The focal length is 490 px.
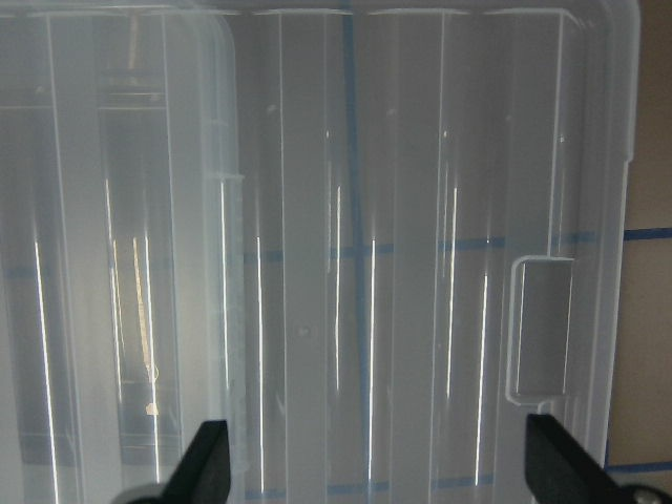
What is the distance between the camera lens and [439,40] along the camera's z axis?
43.2cm

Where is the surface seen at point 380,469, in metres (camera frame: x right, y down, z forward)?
(0.042, 0.218, 0.487)

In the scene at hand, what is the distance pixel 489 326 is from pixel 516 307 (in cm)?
3.1

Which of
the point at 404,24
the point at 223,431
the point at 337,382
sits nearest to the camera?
the point at 223,431

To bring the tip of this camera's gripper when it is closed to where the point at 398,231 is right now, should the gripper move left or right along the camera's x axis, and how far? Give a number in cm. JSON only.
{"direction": "right", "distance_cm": 4.4}

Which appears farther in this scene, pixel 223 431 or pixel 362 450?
pixel 362 450

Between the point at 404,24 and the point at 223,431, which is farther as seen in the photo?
the point at 404,24

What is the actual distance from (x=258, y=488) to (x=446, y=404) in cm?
20.5

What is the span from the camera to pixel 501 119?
443mm

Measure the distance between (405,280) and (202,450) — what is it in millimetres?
351

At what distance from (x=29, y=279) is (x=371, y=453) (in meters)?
0.363

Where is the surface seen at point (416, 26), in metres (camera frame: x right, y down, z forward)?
(0.069, -0.198, 0.429)

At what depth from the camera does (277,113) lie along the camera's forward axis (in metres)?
0.437

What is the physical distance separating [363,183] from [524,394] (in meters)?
0.261

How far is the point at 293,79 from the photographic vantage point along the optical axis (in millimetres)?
433

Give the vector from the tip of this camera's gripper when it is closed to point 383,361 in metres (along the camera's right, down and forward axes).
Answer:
(0.032, 0.048, 0.312)

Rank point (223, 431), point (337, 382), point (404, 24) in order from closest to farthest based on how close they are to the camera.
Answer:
point (223, 431) < point (404, 24) < point (337, 382)

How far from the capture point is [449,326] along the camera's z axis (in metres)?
0.469

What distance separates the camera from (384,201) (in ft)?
1.478

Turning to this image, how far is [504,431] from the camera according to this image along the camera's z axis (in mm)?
485

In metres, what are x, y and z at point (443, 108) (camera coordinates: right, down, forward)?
(0.095, -0.129, 0.440)

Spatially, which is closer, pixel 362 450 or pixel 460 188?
pixel 460 188

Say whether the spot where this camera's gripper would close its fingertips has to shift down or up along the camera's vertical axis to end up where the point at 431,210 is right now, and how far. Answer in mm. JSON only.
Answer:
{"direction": "up", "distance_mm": 96}

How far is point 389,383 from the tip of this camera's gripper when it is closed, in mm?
325

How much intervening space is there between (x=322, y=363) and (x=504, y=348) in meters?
0.177

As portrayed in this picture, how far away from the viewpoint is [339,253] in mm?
456

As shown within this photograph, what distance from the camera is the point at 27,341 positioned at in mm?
458
